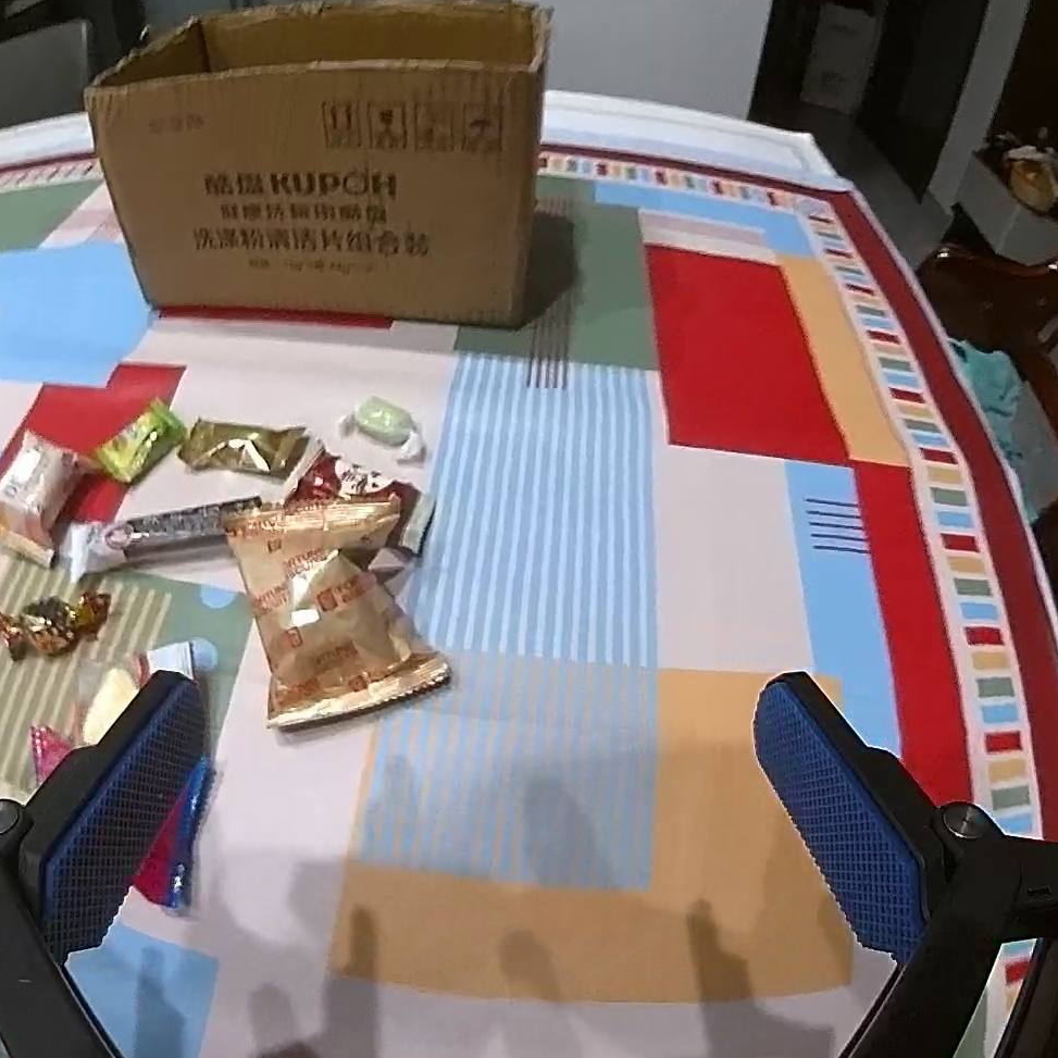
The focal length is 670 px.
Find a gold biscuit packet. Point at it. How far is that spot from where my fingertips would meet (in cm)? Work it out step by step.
Where the fingertips would meet: at (486, 660), depth ≈ 12.9 cm
Gold biscuit packet: at (340, 647), depth ≈ 22.0 cm
Forward = object depth - fingertip depth = 22.0 - 12.9 = 9.1 cm
Right of the fingertips ≈ -4.9 cm
Down from the fingertips ≈ 2.2 cm
Straight-line distance = sqrt(forward^2 + right^2 + down^2) = sqrt(9.1^2 + (-4.9)^2 + 2.2^2) = 10.6 cm
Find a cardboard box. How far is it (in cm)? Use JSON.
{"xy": [310, 156], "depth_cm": 28.3}
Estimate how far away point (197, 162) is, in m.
0.288
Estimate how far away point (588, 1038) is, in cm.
15.7
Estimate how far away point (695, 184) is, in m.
0.498
